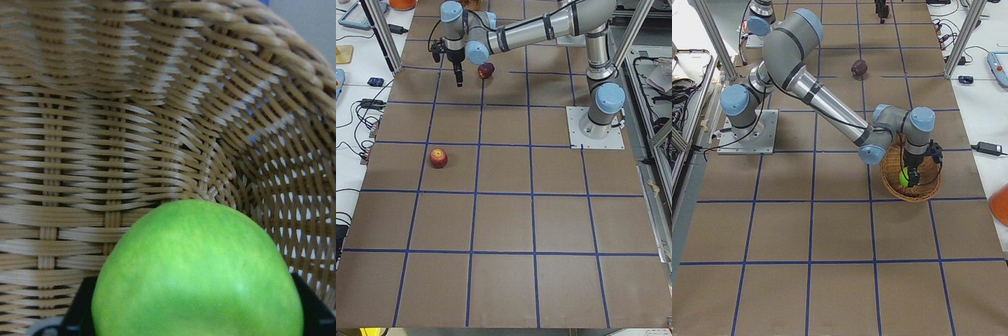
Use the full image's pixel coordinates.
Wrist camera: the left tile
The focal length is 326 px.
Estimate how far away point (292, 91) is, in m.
0.15
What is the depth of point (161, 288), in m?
0.11
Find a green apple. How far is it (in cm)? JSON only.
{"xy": [195, 273], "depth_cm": 11.4}
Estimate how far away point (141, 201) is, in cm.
18.7
